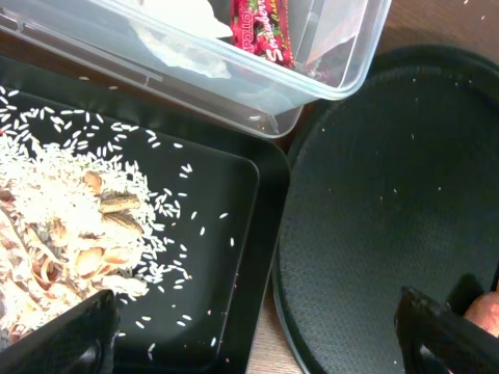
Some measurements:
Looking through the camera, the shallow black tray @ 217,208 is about 25.6 cm away.
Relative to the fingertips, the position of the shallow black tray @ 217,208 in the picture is higher.
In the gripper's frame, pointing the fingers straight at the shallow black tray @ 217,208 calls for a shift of 3.3 cm to the left and 5.4 cm down.
